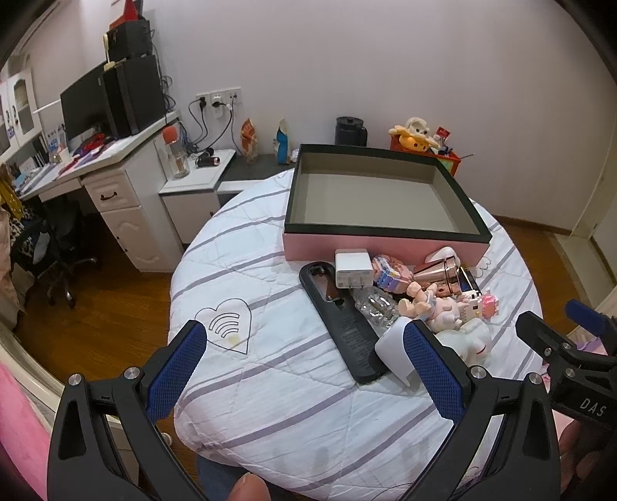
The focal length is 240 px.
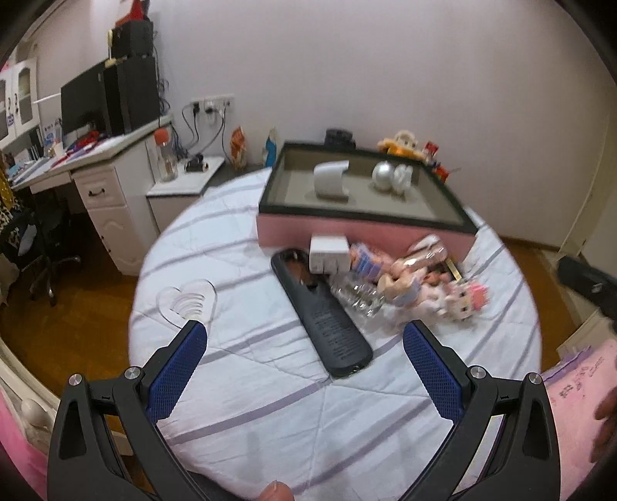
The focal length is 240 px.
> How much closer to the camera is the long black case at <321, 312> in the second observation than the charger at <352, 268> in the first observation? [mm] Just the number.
34
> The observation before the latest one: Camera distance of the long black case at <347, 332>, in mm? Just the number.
226
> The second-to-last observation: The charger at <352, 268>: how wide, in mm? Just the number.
39
